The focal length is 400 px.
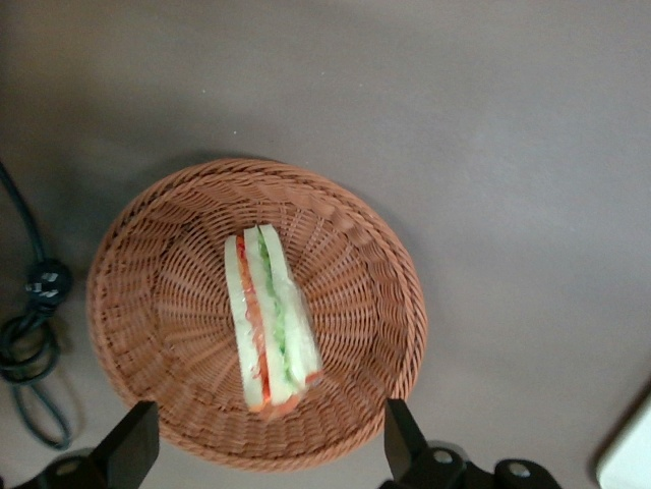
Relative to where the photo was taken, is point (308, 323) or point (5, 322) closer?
point (308, 323)

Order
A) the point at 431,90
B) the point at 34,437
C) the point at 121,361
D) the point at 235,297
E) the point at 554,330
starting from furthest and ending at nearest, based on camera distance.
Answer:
the point at 34,437, the point at 554,330, the point at 121,361, the point at 431,90, the point at 235,297

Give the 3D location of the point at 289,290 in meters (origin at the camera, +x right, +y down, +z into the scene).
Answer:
(-0.031, 0.033, 0.319)

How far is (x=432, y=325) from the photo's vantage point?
1.289 feet

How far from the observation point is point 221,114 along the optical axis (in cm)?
34.8

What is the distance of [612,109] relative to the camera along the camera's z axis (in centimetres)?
33.3

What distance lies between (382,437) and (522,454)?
0.507ft

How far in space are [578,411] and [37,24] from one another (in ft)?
2.066

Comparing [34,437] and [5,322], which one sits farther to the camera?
[34,437]

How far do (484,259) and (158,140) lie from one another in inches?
12.66

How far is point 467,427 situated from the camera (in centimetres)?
42.4

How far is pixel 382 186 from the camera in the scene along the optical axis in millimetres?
358

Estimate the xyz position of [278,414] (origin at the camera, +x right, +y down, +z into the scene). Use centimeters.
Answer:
(-3.5, 11.4, 27.3)

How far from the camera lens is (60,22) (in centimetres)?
33.4

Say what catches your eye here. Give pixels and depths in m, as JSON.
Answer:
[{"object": "round reddish-brown wicker basket", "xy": [153, 306], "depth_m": 0.387}, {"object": "cream tray", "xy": [628, 457], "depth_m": 0.419}, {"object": "sandwich", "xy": [269, 316], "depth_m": 0.301}]

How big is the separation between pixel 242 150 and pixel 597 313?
373mm

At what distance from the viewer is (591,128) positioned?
1.108ft

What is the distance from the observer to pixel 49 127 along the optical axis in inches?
14.08
